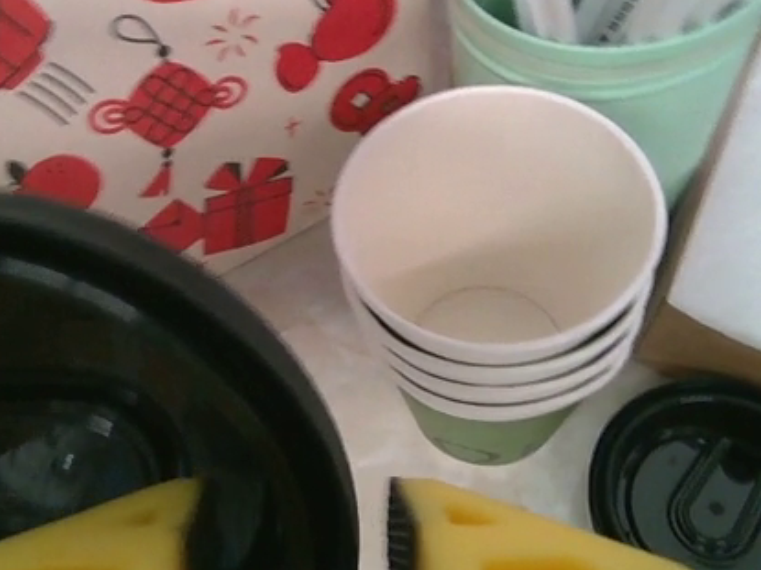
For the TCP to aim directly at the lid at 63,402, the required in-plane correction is 3.6 cm to the left and 0.4 cm up.
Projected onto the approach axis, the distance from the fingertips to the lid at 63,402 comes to 1.8 cm.
